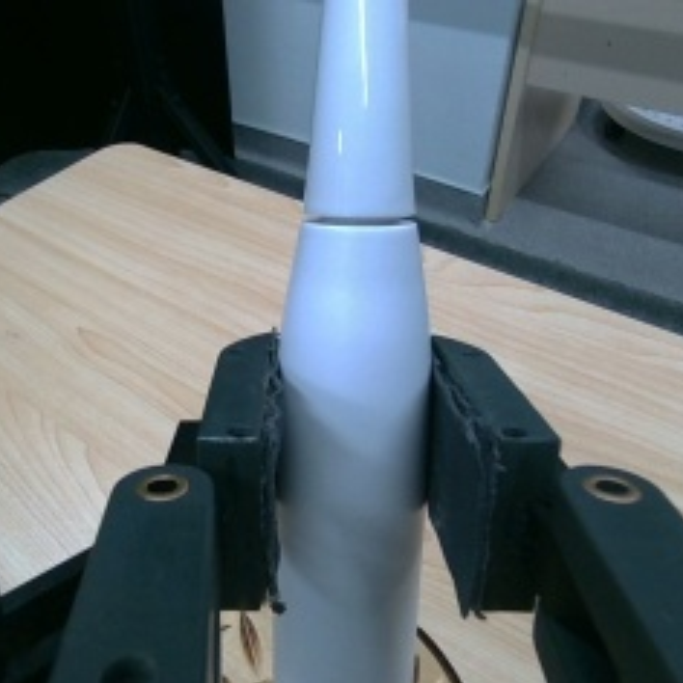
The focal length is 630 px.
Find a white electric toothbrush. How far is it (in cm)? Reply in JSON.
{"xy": [357, 334], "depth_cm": 8.6}
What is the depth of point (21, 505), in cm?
28.6
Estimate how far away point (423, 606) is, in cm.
24.8
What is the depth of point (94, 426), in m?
0.317
